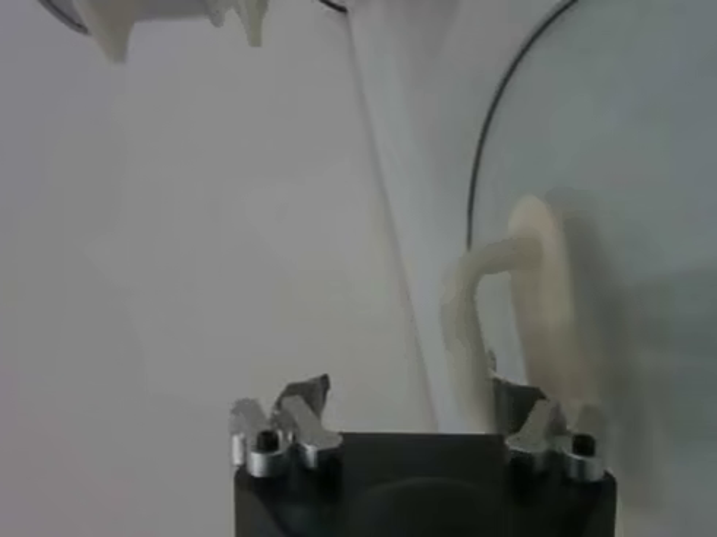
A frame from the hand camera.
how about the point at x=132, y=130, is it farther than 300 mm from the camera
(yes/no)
yes

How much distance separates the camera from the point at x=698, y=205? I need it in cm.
The camera is 15.1 cm from the point at x=698, y=205.

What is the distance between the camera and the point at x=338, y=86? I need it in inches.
Depth: 23.9 in.

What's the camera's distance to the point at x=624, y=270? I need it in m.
About 0.190 m from the camera.

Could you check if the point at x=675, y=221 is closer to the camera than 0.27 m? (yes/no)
yes

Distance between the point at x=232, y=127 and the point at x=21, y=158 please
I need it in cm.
Close to 22.3 cm.

